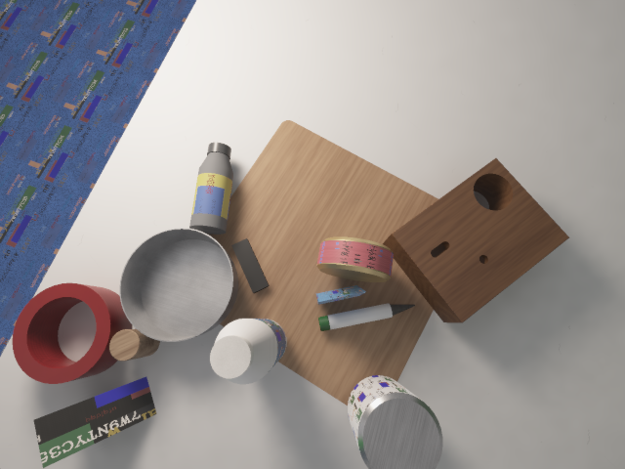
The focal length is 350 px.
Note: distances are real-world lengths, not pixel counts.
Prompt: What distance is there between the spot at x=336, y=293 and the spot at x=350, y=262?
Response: 6.0 cm

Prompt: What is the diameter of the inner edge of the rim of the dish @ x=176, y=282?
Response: 12.7 cm

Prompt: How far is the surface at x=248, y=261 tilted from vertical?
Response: 90 degrees

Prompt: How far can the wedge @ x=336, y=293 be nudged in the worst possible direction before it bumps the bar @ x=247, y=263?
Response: 5.9 cm

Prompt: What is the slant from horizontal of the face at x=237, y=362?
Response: 0 degrees

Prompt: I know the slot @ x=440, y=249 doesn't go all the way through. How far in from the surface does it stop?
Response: 1.5 cm

